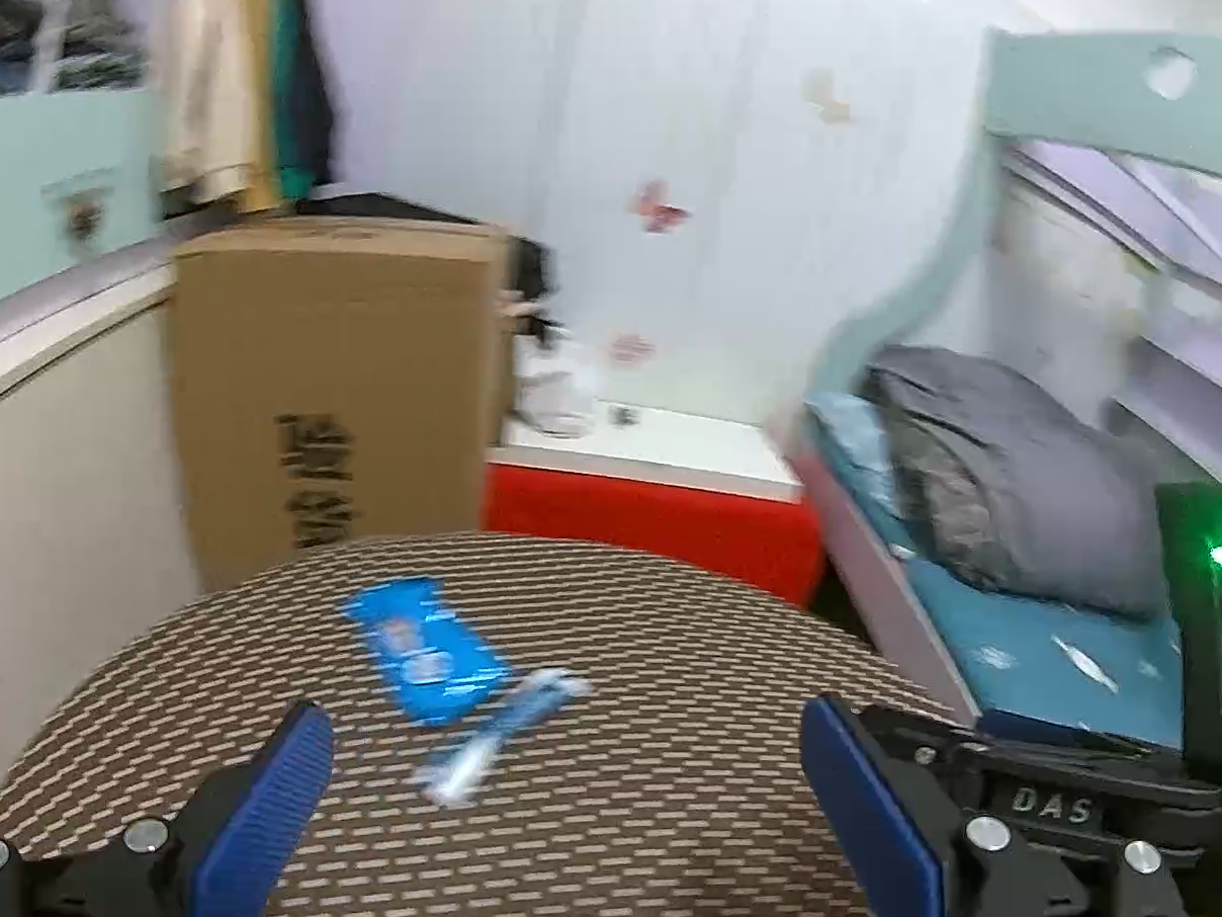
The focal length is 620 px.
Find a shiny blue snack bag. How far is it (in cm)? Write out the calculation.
Position in the image: (437, 668)
Endpoints: (384, 675), (459, 618)
Size in pixels = sqrt((459 - 384)^2 + (675 - 618)^2) = 94 px
Real size ≈ 5.1 cm
Depth = focal length * real size / size in pixels = 620 * 5.1 / 94 = 33.6 cm
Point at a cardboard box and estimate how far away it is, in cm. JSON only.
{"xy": [331, 348], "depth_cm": 71.9}
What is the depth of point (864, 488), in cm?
126.4
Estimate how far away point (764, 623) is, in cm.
39.9
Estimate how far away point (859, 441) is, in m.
1.345
